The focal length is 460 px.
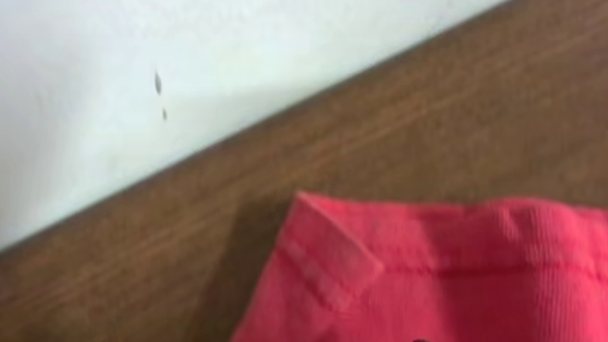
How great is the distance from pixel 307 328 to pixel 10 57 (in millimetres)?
95

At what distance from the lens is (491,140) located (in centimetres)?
14.4

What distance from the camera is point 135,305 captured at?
0.412ft

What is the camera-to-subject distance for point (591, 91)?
0.15m

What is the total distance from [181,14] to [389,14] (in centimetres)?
6.7

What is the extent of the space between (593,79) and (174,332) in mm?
148

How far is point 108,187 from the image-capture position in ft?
0.46

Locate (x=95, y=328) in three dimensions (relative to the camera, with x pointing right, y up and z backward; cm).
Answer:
(-6.0, -4.5, -12.3)

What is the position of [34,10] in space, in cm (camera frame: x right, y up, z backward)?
(-5.4, 3.2, -8.9)

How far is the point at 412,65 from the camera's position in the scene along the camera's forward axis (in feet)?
0.52

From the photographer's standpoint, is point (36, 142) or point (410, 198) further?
point (410, 198)

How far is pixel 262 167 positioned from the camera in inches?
5.70

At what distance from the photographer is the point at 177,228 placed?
13.6 centimetres

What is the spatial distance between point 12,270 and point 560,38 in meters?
0.19

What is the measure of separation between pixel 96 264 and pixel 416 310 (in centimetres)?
9.3

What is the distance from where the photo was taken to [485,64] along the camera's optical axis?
15.8 centimetres

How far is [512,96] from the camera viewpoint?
15.1cm

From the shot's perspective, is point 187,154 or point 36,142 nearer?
point 36,142

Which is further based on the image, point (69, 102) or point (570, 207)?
point (570, 207)

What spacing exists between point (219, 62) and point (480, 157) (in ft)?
0.27

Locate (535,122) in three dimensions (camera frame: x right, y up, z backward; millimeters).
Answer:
(69, 14, -146)
